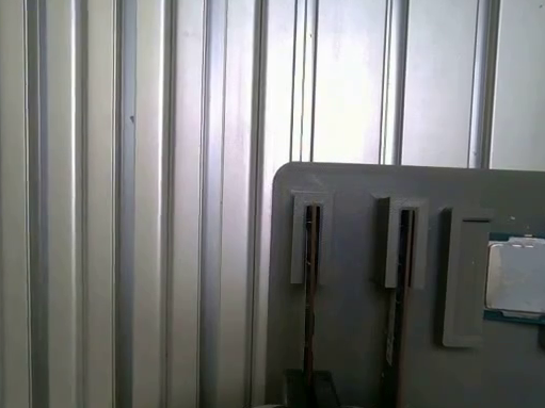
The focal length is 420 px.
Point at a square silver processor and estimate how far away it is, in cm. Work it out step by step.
Location: (528, 270)
Opposite edges: (526, 315), (531, 237)
Span in pixels = √((531 - 526)² + (315 - 237)²) = 78 px
Physical span ≈ 3.2 cm
Distance = focal length × physical span / span in pixels = 420 × 3.2 / 78 = 17.2 cm
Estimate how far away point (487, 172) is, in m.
0.179
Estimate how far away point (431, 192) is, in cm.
17.9
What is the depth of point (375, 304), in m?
0.183
